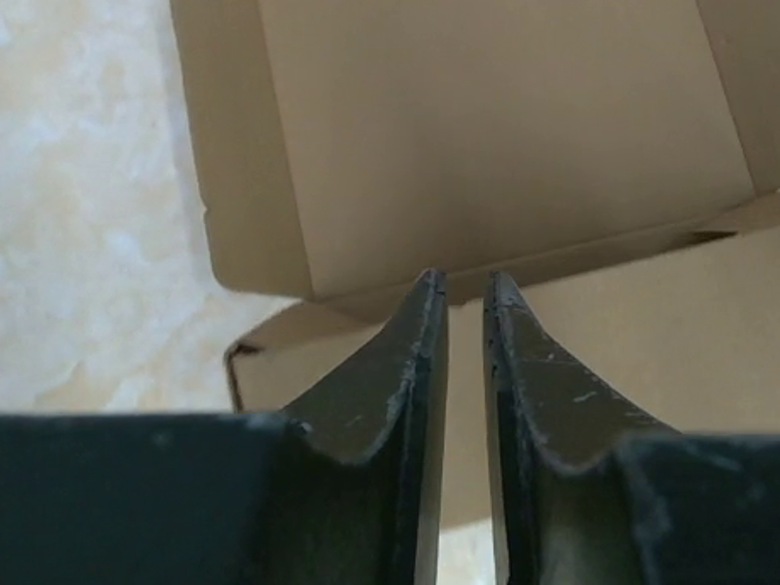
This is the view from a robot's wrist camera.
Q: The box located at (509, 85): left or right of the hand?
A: right
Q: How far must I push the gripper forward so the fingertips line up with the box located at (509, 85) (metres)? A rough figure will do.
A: 0.23
